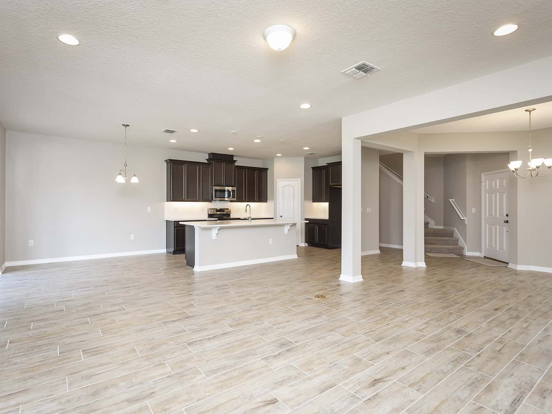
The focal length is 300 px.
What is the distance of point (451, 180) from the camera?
28.5ft

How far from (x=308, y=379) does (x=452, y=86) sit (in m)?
3.68

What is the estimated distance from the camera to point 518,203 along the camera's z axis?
6.09 meters

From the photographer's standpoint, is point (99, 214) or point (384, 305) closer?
point (384, 305)

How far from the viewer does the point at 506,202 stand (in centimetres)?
687

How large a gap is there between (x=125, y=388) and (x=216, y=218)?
6.62m

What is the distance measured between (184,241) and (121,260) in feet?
5.05

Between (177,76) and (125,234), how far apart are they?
5088 mm

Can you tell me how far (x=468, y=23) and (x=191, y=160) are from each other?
277 inches

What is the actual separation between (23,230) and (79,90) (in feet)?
13.2

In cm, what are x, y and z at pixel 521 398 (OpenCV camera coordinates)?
(160, 125, 203)

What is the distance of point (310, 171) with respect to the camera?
9.92m

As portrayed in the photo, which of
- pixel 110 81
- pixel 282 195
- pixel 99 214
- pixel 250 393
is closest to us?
pixel 250 393

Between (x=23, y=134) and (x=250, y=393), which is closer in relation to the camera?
(x=250, y=393)

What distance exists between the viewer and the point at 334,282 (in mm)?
5023

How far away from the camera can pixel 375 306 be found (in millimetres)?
3782

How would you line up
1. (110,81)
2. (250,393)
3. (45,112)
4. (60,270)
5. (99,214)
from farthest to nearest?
(99,214), (60,270), (45,112), (110,81), (250,393)

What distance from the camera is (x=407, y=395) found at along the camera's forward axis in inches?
79.6

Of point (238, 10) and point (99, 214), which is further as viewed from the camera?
point (99, 214)

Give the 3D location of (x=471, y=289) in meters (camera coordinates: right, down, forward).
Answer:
(2.91, 1.23, 4.61)

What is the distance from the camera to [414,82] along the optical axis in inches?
144

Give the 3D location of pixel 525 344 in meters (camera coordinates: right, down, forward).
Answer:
(2.26, 1.24, 2.82)

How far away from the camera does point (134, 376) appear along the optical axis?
2.18 metres
